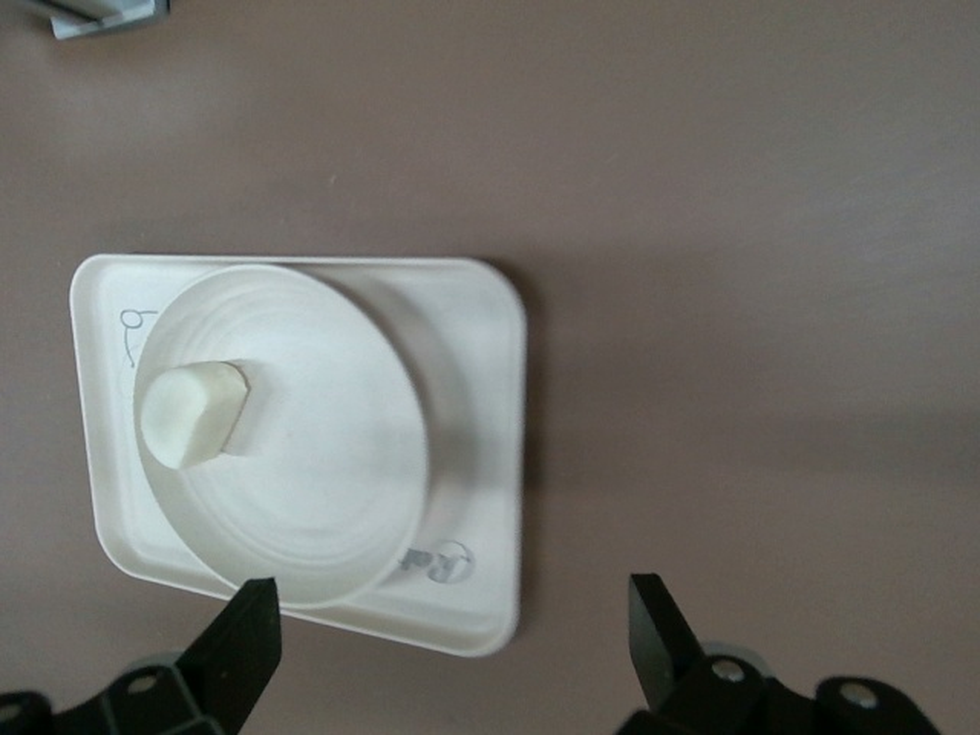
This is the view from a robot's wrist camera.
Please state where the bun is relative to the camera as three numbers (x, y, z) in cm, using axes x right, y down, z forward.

(-17.1, 2.6, 33.6)

